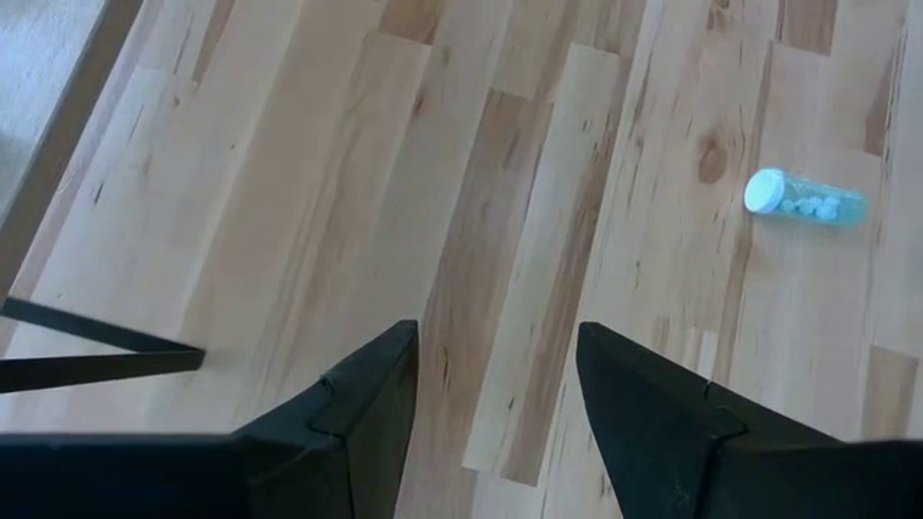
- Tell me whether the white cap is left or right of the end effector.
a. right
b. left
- a
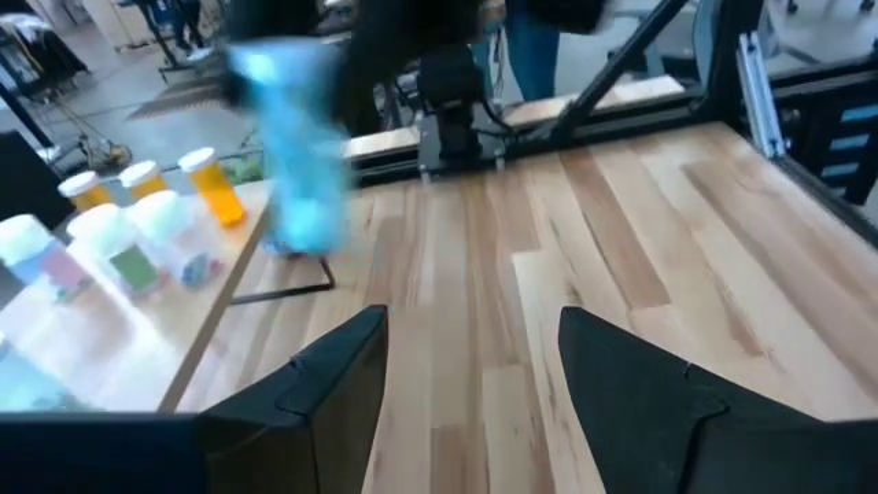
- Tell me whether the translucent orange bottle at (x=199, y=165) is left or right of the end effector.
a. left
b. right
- a
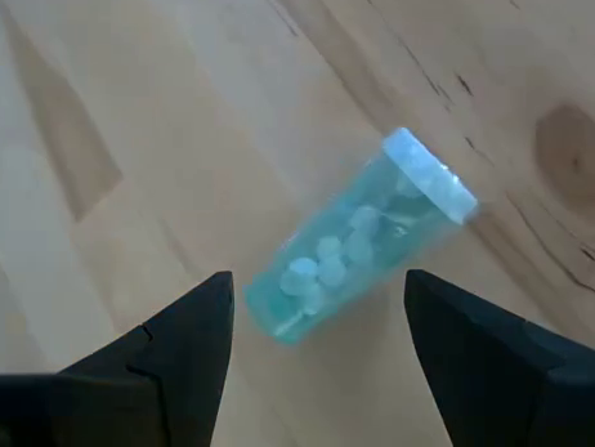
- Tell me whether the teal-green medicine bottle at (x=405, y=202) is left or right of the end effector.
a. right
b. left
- a
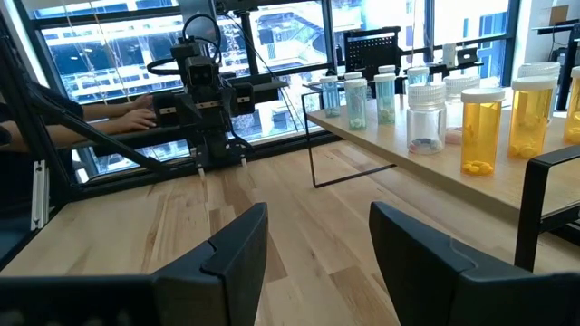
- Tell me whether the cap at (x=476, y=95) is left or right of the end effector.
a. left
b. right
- b
